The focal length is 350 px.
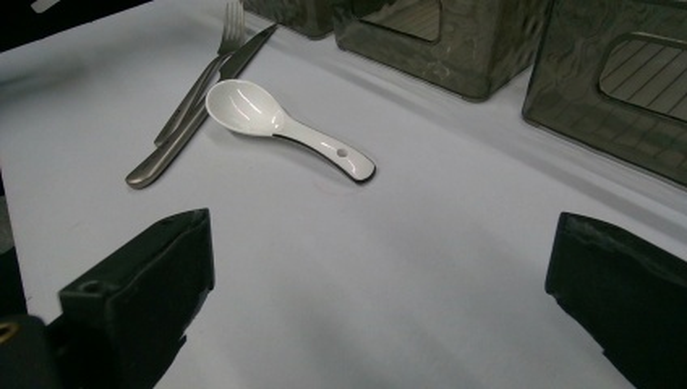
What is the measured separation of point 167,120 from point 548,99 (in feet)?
0.838

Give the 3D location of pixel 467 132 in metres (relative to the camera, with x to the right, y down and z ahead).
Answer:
(0.073, -0.037, 0.207)

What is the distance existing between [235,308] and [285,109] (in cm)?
15.0

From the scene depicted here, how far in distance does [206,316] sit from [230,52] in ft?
0.859

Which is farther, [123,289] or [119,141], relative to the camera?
[119,141]

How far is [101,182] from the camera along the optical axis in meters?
0.234

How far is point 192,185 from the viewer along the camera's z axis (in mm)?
218

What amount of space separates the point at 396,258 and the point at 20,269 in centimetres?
20.6

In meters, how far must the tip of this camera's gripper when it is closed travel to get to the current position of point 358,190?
0.081

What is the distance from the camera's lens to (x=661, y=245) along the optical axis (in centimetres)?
14.3

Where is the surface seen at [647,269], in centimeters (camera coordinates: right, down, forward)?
(5.6, 1.4, 6.4)

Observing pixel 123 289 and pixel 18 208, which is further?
pixel 18 208

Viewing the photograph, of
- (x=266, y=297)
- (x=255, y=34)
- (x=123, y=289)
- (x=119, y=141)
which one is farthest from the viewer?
(x=255, y=34)

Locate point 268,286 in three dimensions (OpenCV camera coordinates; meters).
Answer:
(-0.035, 0.043, 0.163)

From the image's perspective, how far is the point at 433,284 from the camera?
0.149m

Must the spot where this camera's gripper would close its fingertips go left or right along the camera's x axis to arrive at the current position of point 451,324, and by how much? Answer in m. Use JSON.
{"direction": "right", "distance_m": 0.033}

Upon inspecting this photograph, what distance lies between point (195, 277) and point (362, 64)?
0.244 meters

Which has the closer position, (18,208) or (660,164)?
(660,164)

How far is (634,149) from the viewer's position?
17.2 centimetres

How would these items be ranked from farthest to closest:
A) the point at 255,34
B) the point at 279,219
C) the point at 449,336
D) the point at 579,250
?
the point at 255,34, the point at 279,219, the point at 449,336, the point at 579,250

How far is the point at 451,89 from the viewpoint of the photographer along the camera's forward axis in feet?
0.776

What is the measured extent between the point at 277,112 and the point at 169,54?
20.0 cm

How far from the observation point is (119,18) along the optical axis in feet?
1.478

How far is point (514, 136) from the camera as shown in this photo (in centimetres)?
19.7

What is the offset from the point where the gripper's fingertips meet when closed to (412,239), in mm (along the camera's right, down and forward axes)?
(24, 15, 54)

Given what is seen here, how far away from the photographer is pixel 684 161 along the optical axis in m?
0.158

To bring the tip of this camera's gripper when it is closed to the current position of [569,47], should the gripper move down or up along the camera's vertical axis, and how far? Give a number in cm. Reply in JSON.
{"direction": "up", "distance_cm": 7.8}
